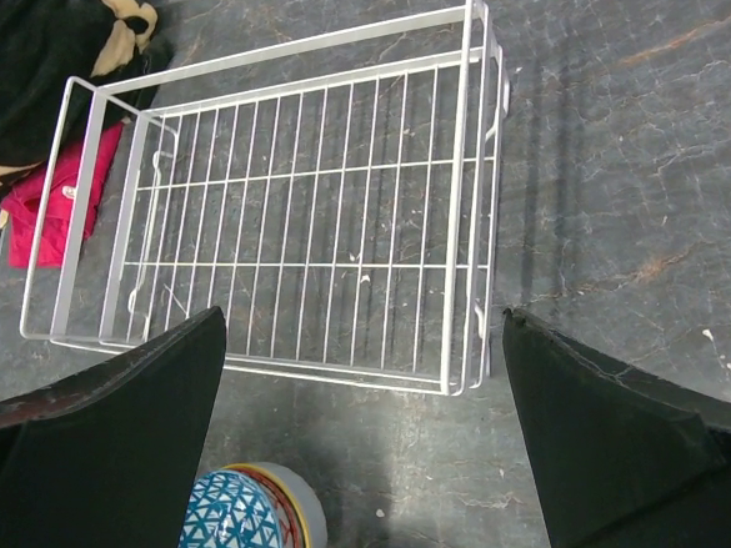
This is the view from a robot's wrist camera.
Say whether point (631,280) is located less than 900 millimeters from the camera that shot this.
Yes.
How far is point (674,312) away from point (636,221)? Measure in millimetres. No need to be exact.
Approx. 72 millimeters.
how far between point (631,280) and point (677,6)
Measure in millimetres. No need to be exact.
Approx. 218 millimeters.
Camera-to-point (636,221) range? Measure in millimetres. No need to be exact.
Approx. 363 millimeters.
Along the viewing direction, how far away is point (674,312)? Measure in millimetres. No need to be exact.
Approx. 344 millimeters.
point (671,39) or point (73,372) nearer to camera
Point (671,39).
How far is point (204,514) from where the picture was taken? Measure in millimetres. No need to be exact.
Approx. 339 millimeters.
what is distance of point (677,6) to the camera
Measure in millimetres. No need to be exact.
Approx. 372 millimeters.
